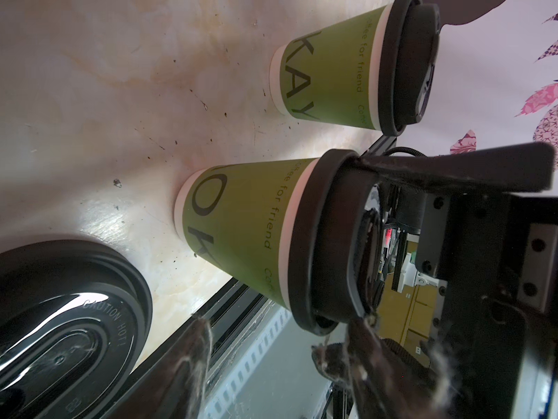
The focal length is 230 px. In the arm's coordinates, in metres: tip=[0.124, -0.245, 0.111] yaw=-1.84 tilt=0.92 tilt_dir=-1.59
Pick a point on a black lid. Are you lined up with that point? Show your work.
Black lid: pixel (43, 325)
Going straight down, the gripper lands at: (149, 254)
Error right in the image ≈ -0.056 m
Error up in the image ≈ 0.001 m
Image right, in the arm's axes = (cos(yaw), sin(yaw)) = (cos(-1.84), sin(-1.84)) = (-0.266, -0.964)
Image up, in the arm's axes = (-sin(yaw), cos(yaw)) = (0.964, -0.266)
Move = error right × image right + error up × image up = -0.056 × (-0.266, -0.964) + 0.001 × (0.964, -0.266) = (0.016, 0.054) m
Goal = tip + move = (0.124, -0.245) + (0.016, 0.054) = (0.140, -0.191) m
Length of the move = √(0.016² + 0.054²) = 0.056 m
Lined up (within 0.02 m)? 0.056 ≥ 0.02, so no
